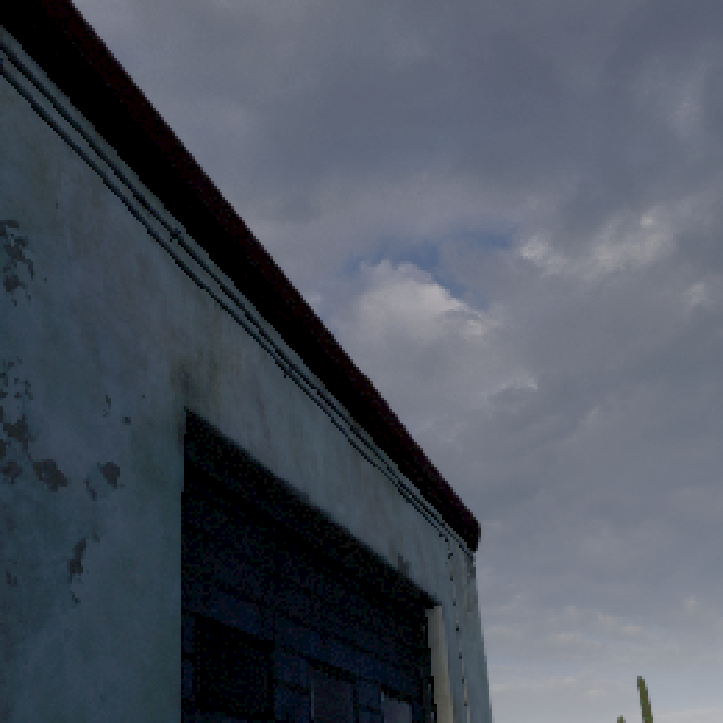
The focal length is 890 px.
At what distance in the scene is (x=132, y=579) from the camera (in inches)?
105

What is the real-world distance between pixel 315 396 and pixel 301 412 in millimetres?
274

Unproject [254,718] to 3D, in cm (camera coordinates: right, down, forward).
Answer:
(-44, 148, 353)

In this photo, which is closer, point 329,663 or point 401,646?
point 329,663

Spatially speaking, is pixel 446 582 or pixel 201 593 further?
pixel 446 582

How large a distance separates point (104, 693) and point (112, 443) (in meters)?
0.76

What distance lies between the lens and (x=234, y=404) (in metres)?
3.70

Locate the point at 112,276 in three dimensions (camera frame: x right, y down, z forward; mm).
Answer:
(-820, -266, 3023)

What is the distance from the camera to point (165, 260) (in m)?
3.42

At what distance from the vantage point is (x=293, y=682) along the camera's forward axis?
3.97 meters

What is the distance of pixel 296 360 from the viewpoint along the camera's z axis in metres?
4.54

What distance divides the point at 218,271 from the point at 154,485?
1.22 m

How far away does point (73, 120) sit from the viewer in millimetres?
3001

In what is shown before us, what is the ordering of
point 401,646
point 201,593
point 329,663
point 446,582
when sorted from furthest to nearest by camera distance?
point 446,582 > point 401,646 > point 329,663 > point 201,593

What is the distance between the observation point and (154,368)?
3131 millimetres

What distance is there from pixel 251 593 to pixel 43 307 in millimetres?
1712

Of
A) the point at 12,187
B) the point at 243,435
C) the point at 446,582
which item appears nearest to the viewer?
the point at 12,187

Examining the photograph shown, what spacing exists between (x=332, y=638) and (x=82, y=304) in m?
2.50

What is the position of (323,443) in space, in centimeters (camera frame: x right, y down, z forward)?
(-20, 44, 464)

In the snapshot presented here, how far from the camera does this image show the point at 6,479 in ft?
7.44

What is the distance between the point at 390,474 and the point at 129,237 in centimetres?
298

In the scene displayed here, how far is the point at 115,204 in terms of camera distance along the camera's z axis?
3.16m
